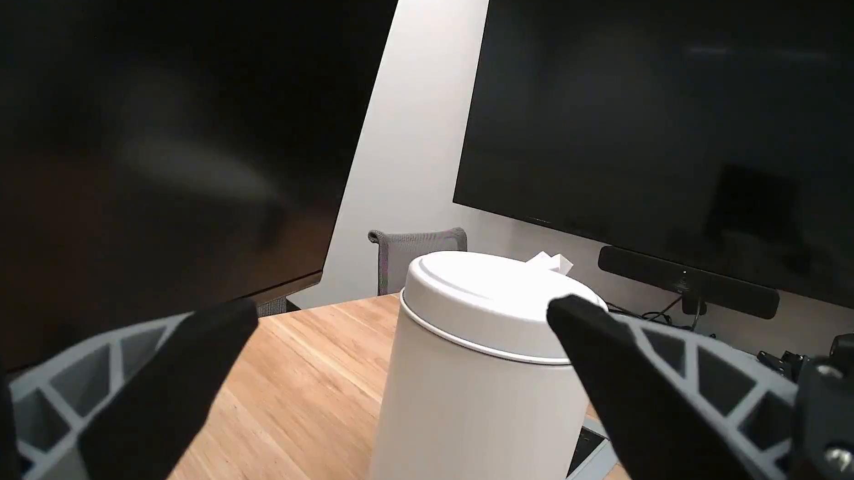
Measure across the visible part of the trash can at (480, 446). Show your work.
True size ≈ 15.1 cm
Edges: (378, 424), (568, 465)
Size in pixels = √((568 − 378)² + (465 − 424)²) = 194 px
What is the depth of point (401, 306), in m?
0.359
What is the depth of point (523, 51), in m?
1.468
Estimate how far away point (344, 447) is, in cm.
50.3
